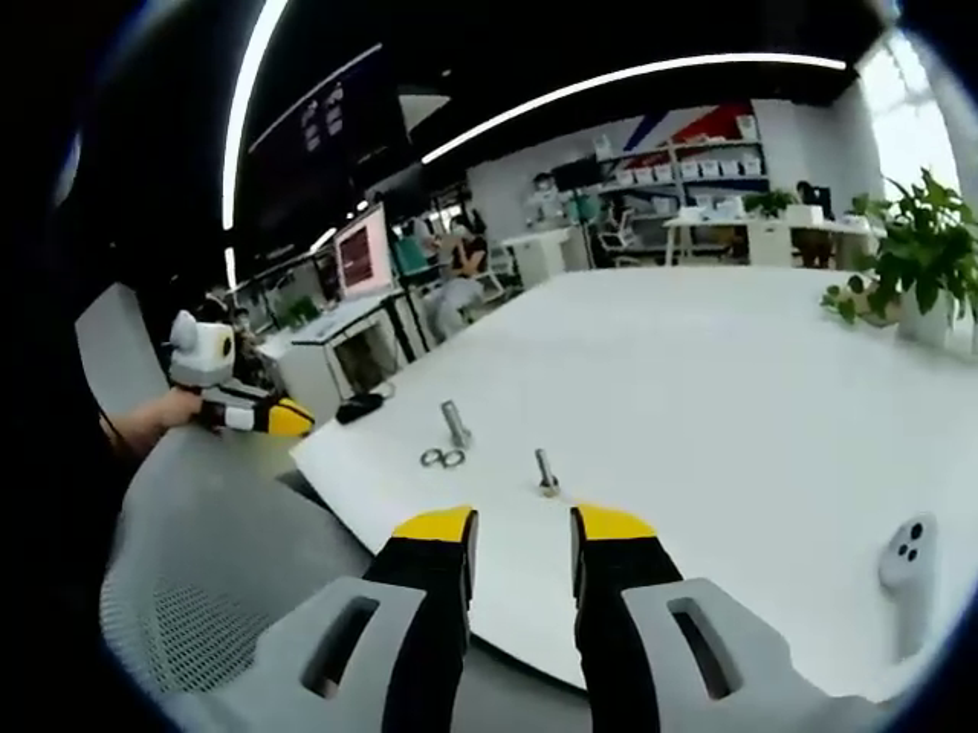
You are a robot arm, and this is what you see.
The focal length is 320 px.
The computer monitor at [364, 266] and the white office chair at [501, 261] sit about 3303 millimetres from each other.
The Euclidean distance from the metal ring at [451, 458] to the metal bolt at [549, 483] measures 158 millimetres.
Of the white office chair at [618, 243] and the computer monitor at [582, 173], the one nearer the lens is the computer monitor.
